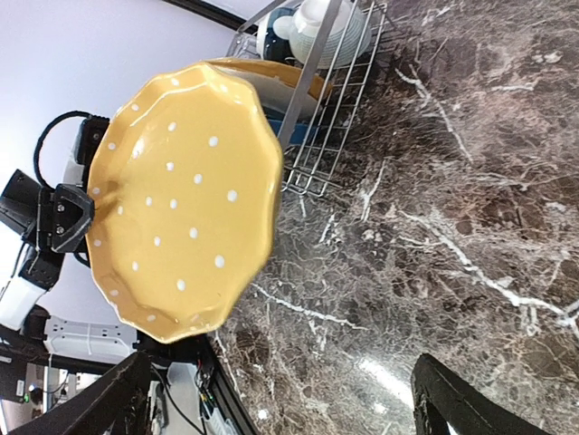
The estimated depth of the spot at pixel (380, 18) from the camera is 373 mm.
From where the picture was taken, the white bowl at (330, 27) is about 282 mm away.
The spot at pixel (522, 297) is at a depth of 172 mm.
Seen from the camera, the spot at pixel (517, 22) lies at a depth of 195 mm.
